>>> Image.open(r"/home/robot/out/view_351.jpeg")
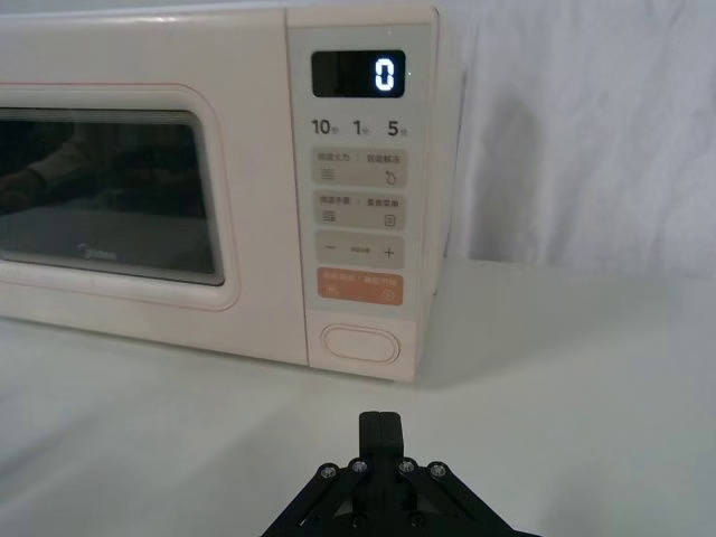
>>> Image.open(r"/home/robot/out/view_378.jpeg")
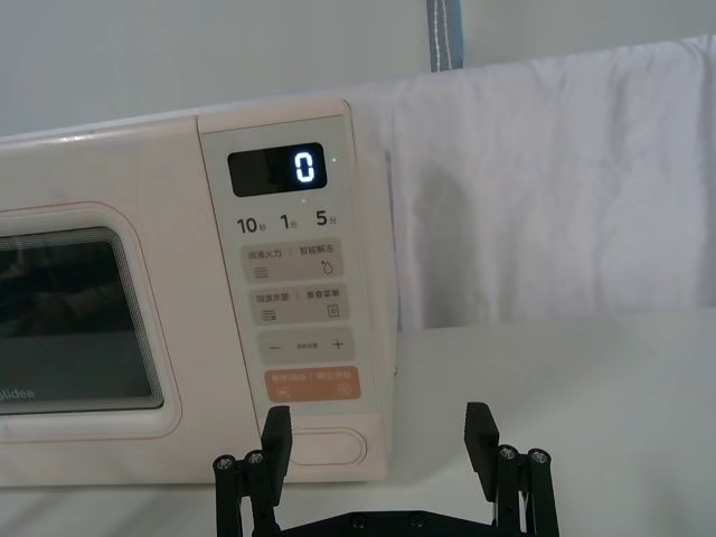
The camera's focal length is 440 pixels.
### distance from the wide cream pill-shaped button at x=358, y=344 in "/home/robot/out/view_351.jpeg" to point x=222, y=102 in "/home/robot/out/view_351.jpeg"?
0.181 m.

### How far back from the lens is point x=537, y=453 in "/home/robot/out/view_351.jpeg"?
0.279 m.

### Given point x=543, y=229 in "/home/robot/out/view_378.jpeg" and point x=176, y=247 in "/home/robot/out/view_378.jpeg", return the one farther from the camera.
Point x=543, y=229 in "/home/robot/out/view_378.jpeg".

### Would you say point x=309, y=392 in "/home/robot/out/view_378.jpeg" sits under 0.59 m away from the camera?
Yes.

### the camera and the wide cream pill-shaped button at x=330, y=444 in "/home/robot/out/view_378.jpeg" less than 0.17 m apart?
No.

